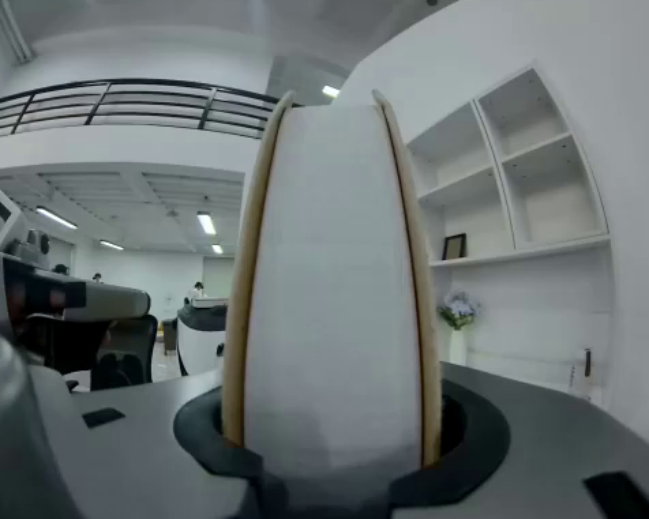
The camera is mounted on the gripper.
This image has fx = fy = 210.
closer to viewer the point at (533, 273) vs the point at (480, 232): the point at (533, 273)
the open shelf bays near (513, 175) camera range: 21.9 inches
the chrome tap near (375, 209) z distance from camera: no chrome tap visible
